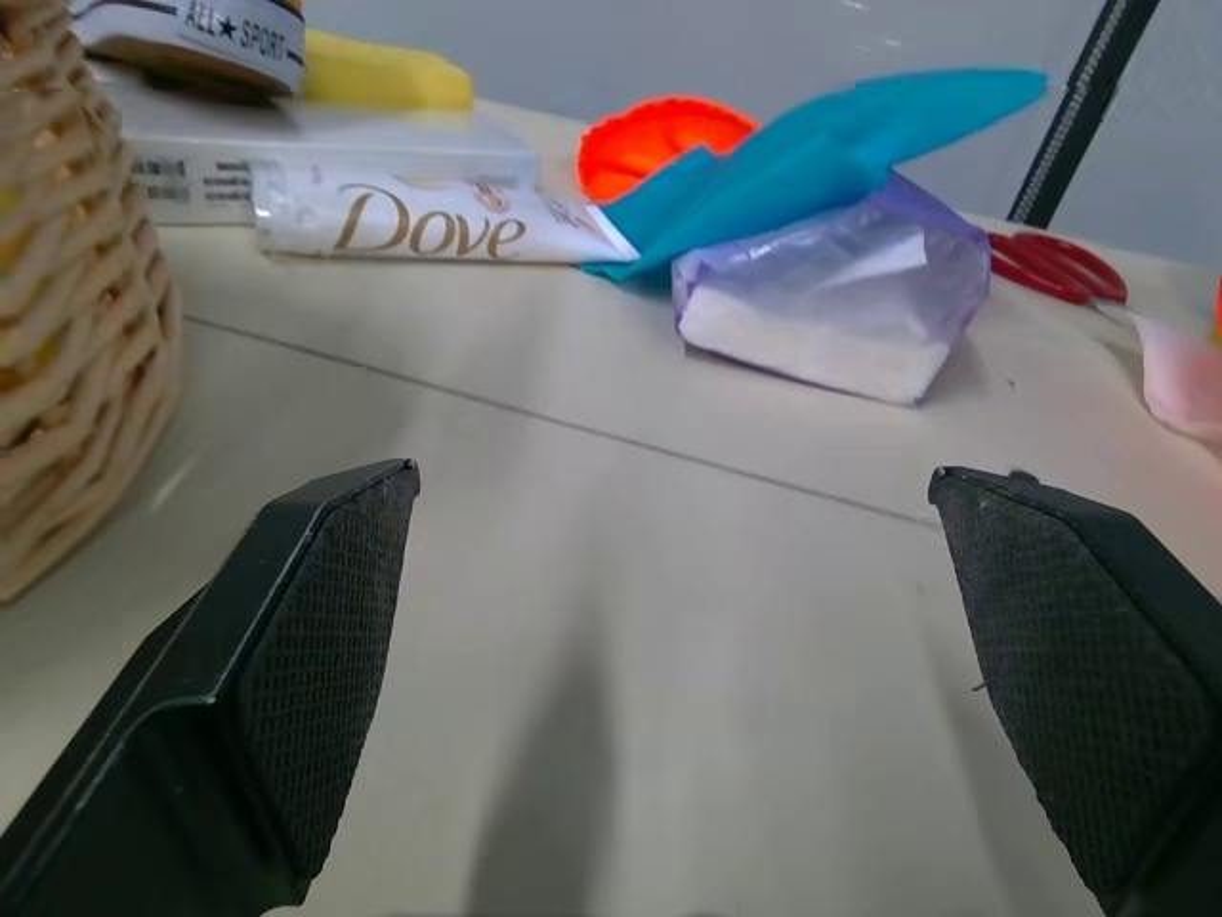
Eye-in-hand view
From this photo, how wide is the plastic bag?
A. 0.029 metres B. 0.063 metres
B.
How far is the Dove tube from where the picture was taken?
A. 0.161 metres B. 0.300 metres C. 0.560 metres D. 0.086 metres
B.
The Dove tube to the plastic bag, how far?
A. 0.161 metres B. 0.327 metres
A.
